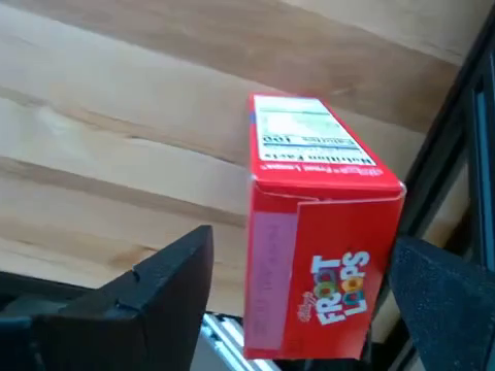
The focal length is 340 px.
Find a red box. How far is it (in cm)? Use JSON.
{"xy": [327, 194], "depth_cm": 9.4}
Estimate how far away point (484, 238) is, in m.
0.143
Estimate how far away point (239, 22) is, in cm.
18.2
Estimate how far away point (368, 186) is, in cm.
9.5
